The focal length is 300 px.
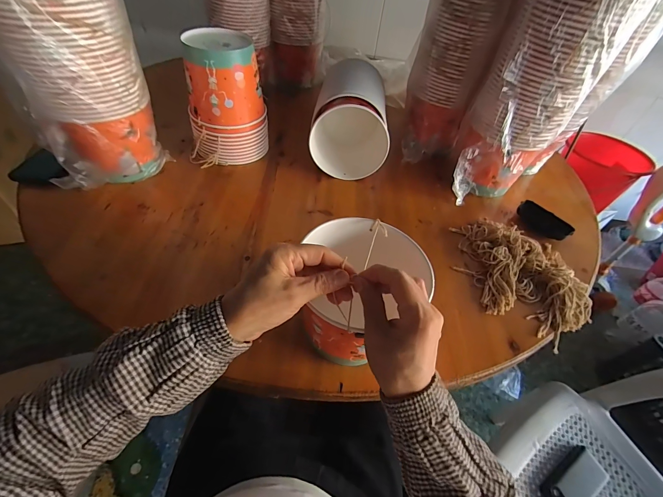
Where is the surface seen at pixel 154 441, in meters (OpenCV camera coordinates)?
(-0.548, 0.599, 0.942)

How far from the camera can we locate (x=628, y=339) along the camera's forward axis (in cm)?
126.2

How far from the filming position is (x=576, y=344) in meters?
1.345

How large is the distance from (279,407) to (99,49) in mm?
659

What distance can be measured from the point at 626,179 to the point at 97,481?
2067 millimetres

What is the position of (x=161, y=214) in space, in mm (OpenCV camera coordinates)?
(-315, -63, 565)

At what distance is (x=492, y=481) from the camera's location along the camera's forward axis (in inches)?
10.17

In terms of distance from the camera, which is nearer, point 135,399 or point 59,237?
point 135,399

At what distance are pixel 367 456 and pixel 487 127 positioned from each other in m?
0.611

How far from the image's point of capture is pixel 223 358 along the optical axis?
0.847ft

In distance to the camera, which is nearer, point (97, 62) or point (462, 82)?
point (97, 62)

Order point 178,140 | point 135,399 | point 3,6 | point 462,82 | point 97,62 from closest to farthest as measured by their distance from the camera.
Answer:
point 135,399
point 3,6
point 97,62
point 462,82
point 178,140

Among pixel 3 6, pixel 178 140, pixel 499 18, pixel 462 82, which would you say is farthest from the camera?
pixel 178 140

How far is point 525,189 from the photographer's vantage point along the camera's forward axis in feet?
2.558

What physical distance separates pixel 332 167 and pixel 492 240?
0.364m

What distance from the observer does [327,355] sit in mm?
412

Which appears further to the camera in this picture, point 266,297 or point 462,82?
point 462,82

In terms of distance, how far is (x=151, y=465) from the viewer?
0.915 metres

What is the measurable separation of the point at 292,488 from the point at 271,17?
106.8 cm

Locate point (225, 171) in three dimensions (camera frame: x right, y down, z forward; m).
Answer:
(-0.233, -0.170, 0.670)

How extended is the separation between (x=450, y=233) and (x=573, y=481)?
0.607 m

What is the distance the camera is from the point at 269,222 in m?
0.573

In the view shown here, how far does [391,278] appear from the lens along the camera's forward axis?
25.8 centimetres
